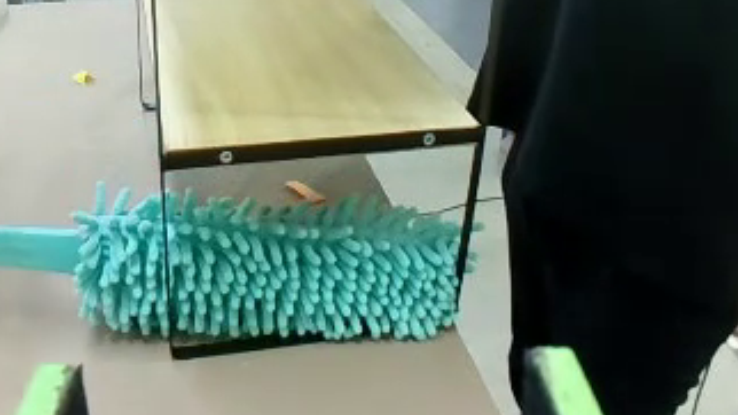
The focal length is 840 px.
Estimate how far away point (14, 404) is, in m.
0.512
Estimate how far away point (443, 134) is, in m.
0.514
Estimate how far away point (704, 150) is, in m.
0.558
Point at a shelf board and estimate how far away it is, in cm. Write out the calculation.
Location: (278, 60)
Edges: (160, 67), (411, 51)
Apparent span = sqrt((411 - 160)^2 + (67 - 51)^2) = 252 px
True span ≈ 18.6 cm
Distance from the camera = focal length * true span / apparent span = 840 * 18.6 / 252 = 62.0 cm
